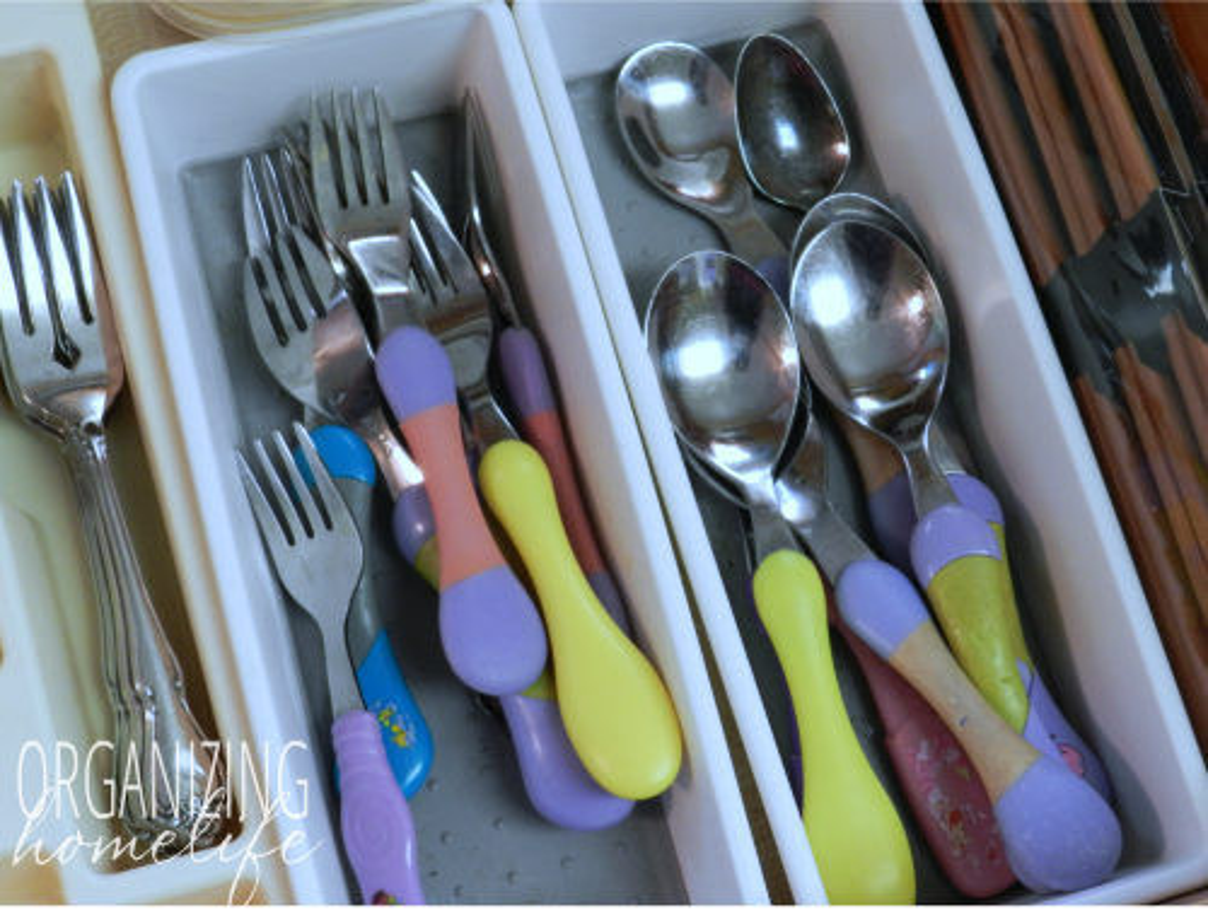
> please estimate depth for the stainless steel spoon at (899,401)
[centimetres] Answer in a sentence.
The distance from the camera to the stainless steel spoon at (899,401) is 40.0 centimetres.
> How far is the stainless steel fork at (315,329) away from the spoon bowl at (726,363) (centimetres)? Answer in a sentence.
The distance from the stainless steel fork at (315,329) to the spoon bowl at (726,363) is 9.5 centimetres.
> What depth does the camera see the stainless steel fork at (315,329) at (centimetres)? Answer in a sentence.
Looking through the camera, the stainless steel fork at (315,329) is about 39.4 centimetres away.
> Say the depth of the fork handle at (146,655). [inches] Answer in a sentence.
The fork handle at (146,655) appears at a camera distance of 14.6 inches.
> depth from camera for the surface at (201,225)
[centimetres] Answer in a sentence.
The surface at (201,225) is at a depth of 40.9 centimetres.
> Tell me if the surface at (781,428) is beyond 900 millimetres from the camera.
no
